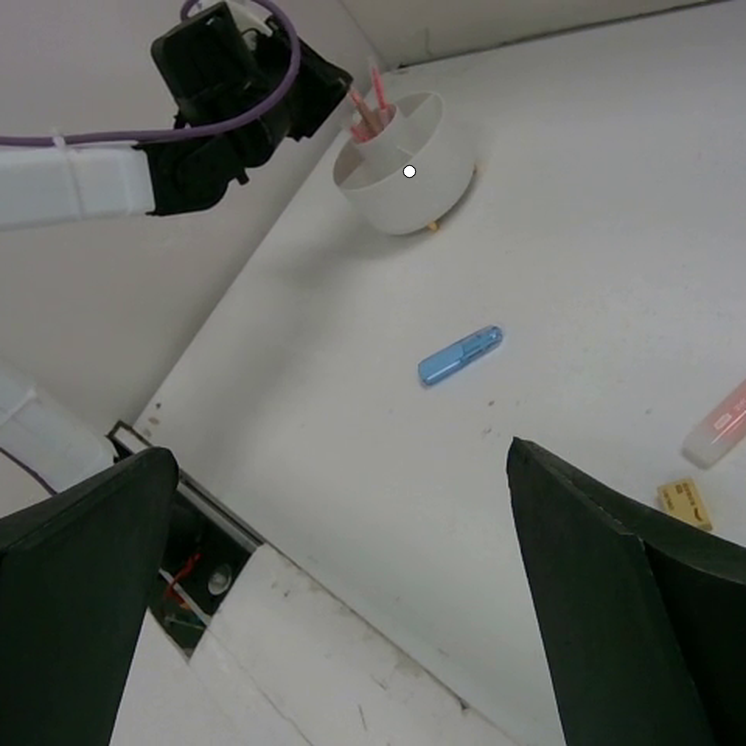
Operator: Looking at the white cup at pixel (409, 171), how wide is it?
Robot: 5.5 inches.
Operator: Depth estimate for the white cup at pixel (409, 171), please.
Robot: 24.8 inches.
